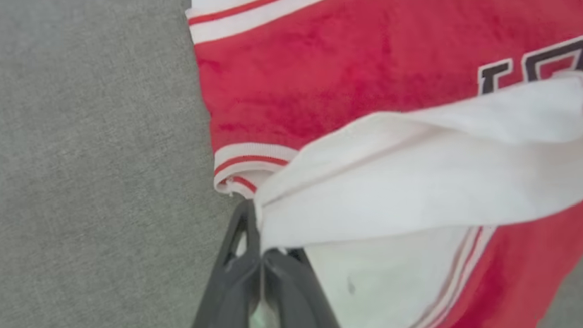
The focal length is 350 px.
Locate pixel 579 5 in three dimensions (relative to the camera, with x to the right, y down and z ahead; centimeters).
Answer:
(16.8, -9.3, 20.4)

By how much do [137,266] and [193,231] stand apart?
0.035 m

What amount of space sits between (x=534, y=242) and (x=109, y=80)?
0.246 metres

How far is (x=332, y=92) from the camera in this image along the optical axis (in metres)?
0.190

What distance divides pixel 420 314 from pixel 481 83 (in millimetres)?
126

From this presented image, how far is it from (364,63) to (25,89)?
7.91 inches

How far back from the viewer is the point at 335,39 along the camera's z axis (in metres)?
0.195

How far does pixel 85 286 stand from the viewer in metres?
0.177

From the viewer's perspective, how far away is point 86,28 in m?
0.201

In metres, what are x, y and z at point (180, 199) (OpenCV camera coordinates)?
(-0.060, 0.019, 0.185)

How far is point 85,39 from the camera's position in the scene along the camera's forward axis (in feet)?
0.654

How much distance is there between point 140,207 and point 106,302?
0.053m

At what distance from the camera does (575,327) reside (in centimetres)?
19.6

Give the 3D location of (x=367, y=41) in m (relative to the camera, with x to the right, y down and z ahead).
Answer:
(0.042, -0.069, 0.196)

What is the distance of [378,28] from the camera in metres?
0.197

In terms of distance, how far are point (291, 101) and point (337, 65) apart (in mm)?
33

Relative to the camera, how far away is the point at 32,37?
0.199 metres

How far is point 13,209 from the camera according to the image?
0.181m
